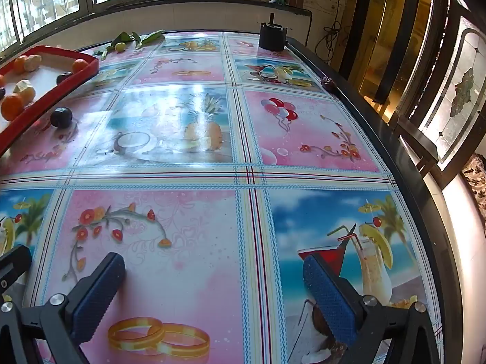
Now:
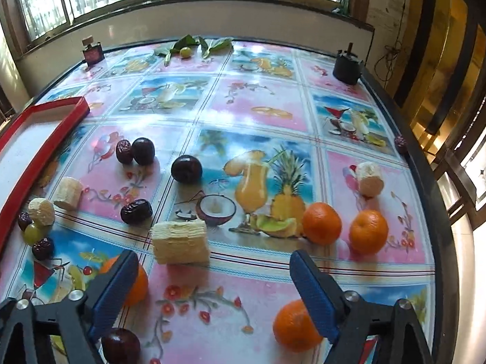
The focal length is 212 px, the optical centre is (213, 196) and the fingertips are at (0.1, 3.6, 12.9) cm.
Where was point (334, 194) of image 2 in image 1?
[252, 117]
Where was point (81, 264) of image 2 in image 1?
[14, 214]
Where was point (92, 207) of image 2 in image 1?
[28, 166]
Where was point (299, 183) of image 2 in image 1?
[214, 113]
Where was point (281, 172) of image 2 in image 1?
[196, 108]
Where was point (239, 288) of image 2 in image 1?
[152, 201]
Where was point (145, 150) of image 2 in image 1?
[61, 115]
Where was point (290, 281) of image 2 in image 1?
[208, 188]
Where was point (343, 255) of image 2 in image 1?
[269, 161]
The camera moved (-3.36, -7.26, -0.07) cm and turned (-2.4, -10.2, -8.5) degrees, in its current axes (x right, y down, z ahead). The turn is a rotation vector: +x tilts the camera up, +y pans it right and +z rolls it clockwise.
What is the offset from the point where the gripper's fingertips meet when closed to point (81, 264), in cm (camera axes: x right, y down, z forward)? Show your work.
Same point in image 1: (14, 214)
Lens distortion: too large to triangulate
Depth ≈ 15.2 cm
Right of the camera ≈ -11.4 cm
Down from the camera ≈ 5.9 cm
Offset = (right, down, depth) − fingertips = (-11.4, 5.9, 15.2) − (0.1, 3.6, 12.9) = (-11.5, 2.3, 2.3) cm
Between the fingers? no
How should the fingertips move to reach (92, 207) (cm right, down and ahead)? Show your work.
Same point in image 1: (28, 166)
Lens distortion: too large to triangulate
Depth ≈ 18.3 cm
Right of the camera ≈ -11.8 cm
Down from the camera ≈ 1.1 cm
Offset = (right, down, depth) − fingertips = (-11.8, 1.1, 18.3) − (0.1, 3.6, 12.9) = (-11.9, -2.5, 5.4) cm
Between the fingers? no
